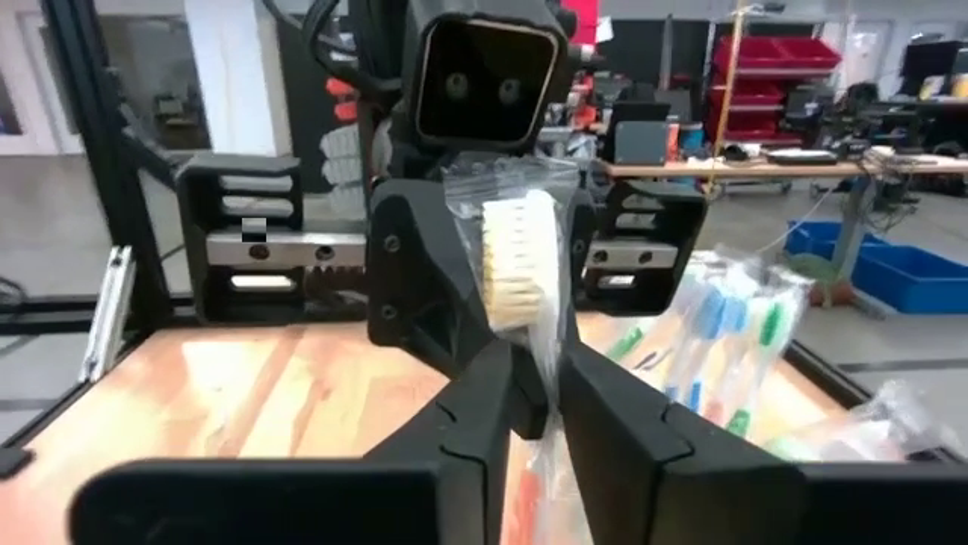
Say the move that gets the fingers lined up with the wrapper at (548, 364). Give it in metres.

Right by 0.003m, down by 0.001m.

